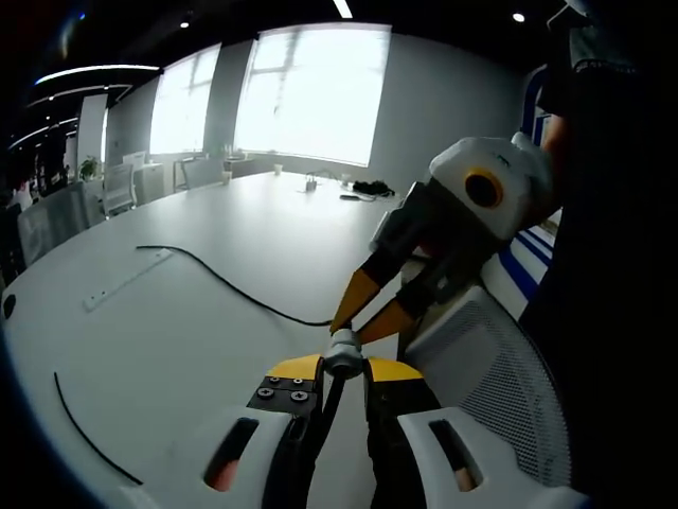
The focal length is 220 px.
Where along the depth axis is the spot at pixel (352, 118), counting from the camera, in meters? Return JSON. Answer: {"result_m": 2.159}
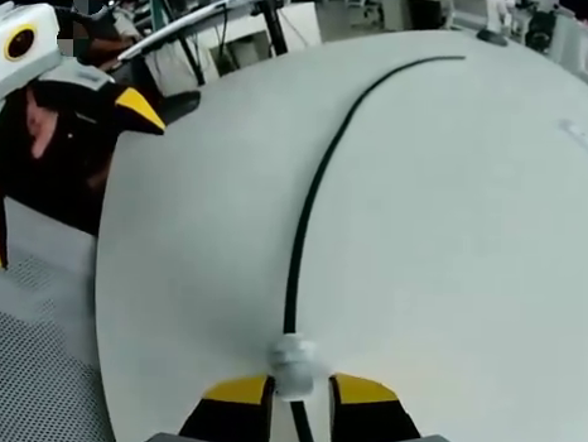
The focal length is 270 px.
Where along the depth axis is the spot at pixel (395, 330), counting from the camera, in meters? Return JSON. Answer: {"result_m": 0.125}
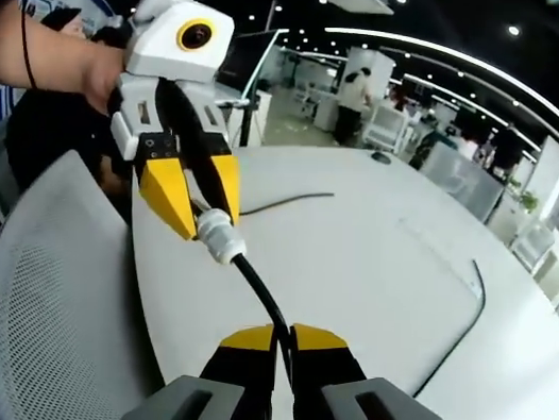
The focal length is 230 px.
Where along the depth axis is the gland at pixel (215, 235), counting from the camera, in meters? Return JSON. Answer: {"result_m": 0.120}
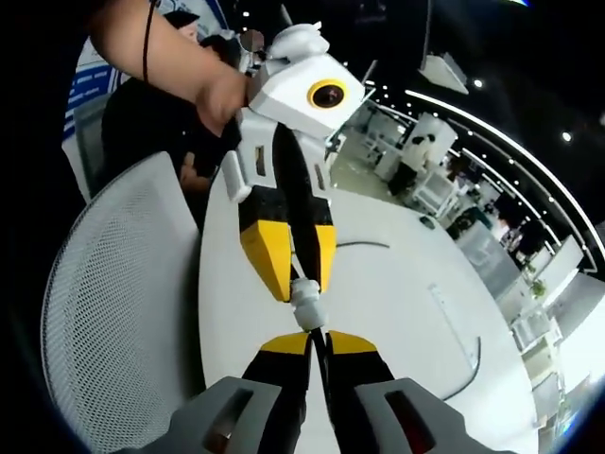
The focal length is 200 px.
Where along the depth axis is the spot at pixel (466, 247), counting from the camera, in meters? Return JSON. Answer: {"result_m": 0.892}
